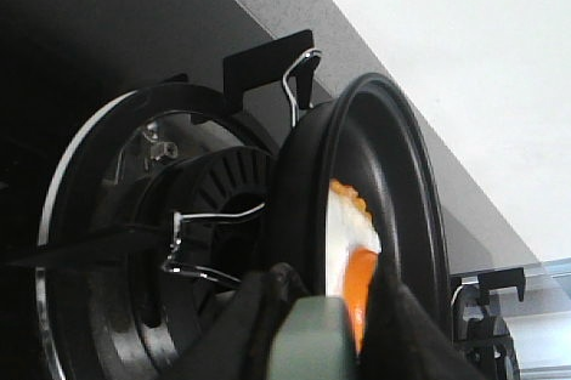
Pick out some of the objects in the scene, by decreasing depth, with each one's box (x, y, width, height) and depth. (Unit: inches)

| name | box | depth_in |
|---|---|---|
| black round pan | [262, 74, 189, 262] | 11.8 |
| black round plastic part | [130, 147, 143, 208] | 10.0 |
| orange and white object | [326, 180, 55, 172] | 9.1 |

